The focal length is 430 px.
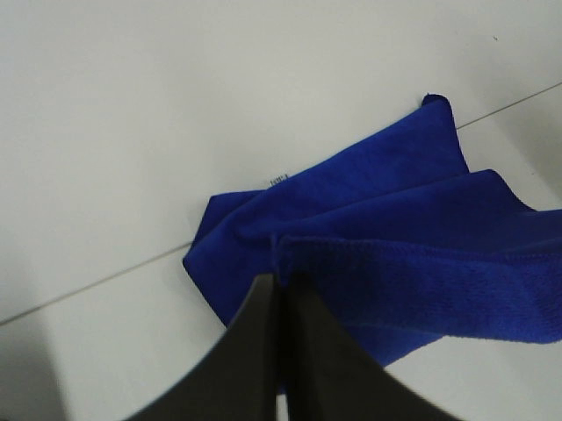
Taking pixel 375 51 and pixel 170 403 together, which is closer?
pixel 170 403

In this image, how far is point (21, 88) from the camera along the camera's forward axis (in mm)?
526

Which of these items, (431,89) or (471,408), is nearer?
(471,408)

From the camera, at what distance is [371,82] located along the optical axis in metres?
0.542

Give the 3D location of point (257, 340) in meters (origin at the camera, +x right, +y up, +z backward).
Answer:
(-0.004, -0.028, -0.083)

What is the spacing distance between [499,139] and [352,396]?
1.699 feet

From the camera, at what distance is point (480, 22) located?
1.926ft

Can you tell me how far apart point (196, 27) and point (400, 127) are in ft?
0.967

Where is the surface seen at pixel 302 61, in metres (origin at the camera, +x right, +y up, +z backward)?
(0.030, 0.165, -0.553)

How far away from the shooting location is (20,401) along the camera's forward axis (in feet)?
1.273

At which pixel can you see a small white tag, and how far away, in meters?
[277,180], 0.484 meters

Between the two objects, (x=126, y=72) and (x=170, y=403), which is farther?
(x=126, y=72)

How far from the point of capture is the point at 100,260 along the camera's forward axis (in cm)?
44.3

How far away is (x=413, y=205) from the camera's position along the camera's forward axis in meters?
0.464

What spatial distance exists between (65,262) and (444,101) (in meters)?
0.461

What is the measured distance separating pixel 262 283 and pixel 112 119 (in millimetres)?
458

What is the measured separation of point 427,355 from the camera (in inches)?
16.17

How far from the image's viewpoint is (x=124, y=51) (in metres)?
0.553
